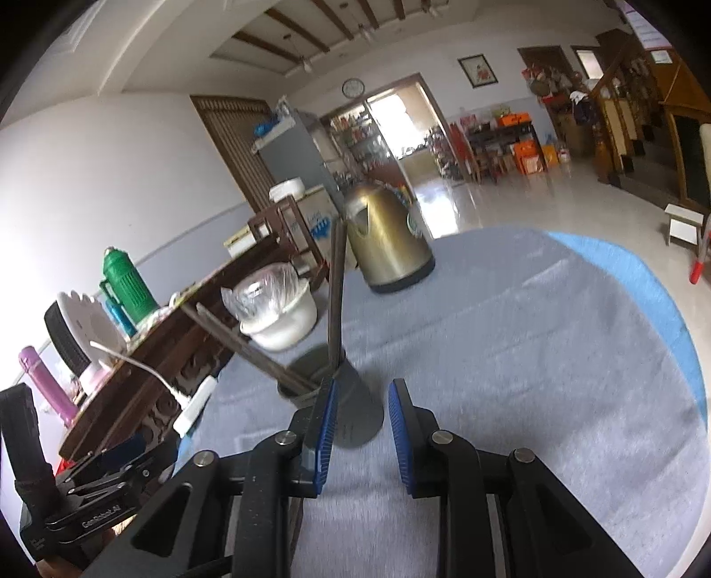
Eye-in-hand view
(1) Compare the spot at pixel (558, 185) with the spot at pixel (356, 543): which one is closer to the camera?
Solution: The spot at pixel (356, 543).
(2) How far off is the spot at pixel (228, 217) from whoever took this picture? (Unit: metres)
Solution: ~2.08 meters.
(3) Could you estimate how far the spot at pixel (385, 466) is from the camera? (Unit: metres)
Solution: ~0.24 meters.
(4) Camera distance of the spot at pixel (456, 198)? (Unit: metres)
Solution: ~3.31 meters.
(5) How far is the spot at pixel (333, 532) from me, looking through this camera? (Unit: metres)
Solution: ~0.20 meters.
